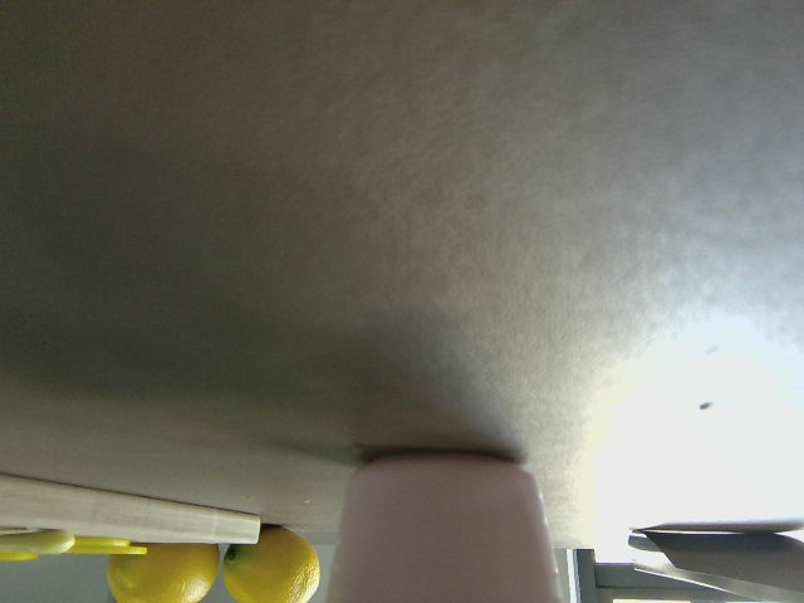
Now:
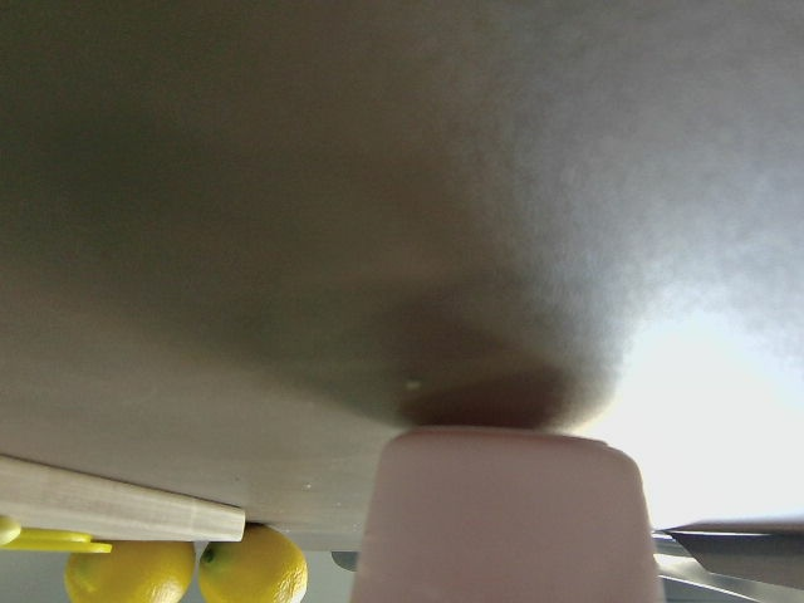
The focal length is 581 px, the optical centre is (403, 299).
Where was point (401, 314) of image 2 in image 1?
[332, 417]
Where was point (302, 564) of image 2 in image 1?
[314, 561]
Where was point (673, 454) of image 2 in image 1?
[588, 480]
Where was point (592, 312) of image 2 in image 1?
[453, 416]
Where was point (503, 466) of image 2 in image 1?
[418, 507]
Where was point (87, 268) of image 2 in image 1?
[131, 401]
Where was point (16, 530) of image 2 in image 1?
[72, 540]
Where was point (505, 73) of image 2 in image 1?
[339, 348]
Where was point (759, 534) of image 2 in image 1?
[728, 532]
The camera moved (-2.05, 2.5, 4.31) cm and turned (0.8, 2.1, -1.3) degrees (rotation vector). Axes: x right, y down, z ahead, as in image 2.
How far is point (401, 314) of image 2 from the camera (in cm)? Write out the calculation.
Same point in image 1: (332, 417)
Lens distortion: small
With the camera's turn undone = (332, 417) rotated by (-0.8, -2.1, 1.3) degrees = (307, 424)
Disparity in y = 424 - 314 = 110 px
Pixels from centre = 424 - 299 = 125 px
Depth = (focal length * move down - pixels from centre * move ahead) / disparity = (581 * 2.5 - 125 * 4.31) / 110 = (1452.5 - 538.75) / 110 = 913.75 / 110 = 8.3 cm
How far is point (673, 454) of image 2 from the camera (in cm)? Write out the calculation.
Same point in image 1: (588, 480)
Lens distortion: small
With the camera's turn undone = (588, 480) rotated by (-0.8, -2.1, 1.3) degrees = (561, 491)
Disparity in x = 561 - 673 = -112 px
Pixels from centre = 561 - 403 = 158 px
Depth = (focal length * move right - pixels from centre * move ahead) / disparity = (581 * (-2.05) - 158 * 4.31) / (-112) = (-1191.05 - 680.98) / (-112) = -1872.03 / (-112) = 16.7 cm
